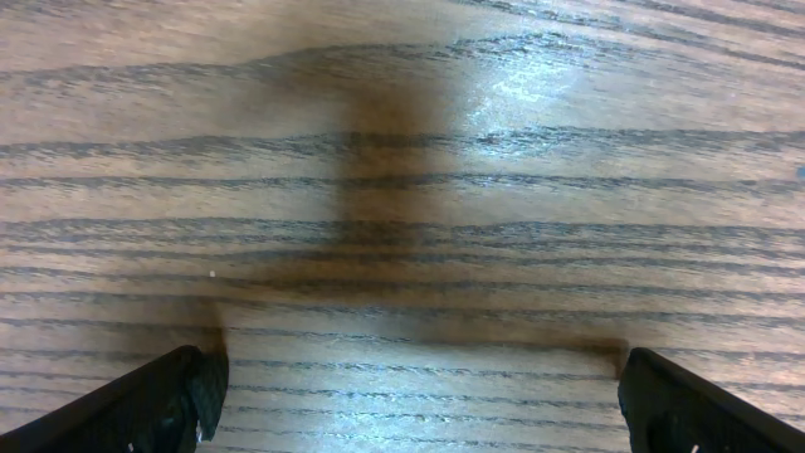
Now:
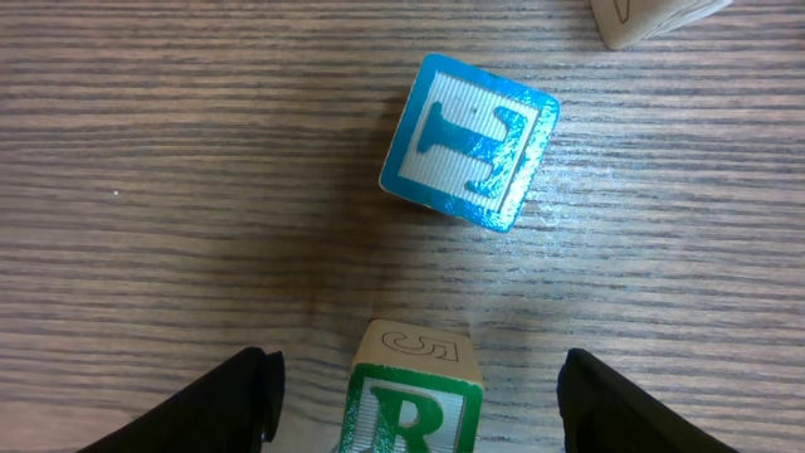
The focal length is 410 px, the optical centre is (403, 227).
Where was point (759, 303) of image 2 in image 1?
out of view
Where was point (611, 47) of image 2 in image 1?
out of view
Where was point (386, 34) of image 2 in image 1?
out of view
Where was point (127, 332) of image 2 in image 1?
out of view
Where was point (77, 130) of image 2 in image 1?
out of view
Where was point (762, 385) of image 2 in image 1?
out of view
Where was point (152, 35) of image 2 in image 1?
out of view
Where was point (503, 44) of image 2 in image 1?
out of view
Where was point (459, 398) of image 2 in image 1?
out of view
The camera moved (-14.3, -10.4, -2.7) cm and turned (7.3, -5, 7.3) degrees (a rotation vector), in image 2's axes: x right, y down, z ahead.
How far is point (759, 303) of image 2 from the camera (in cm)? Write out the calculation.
Same point in image 1: out of view, so can't triangulate
Estimated depth: about 11.5 cm
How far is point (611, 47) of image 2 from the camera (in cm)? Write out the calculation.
Same point in image 1: out of view, so can't triangulate
Estimated depth: about 11.1 cm
